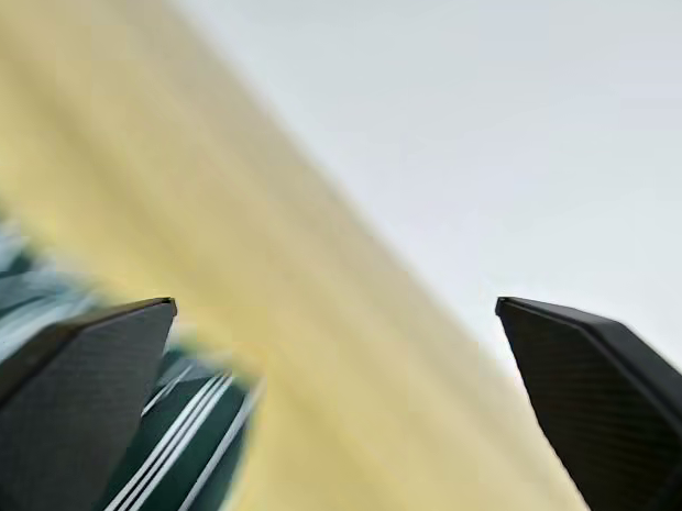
The range from the camera to the spot at (681, 317) is 538 mm.
Relative to the camera, the spot at (592, 374) sits at a depth of 59 mm.
From the viewpoint of this photo, the spot at (531, 69) is 538 mm away.
Of the two, the spot at (226, 441) and the spot at (549, 224), the farther is the spot at (549, 224).
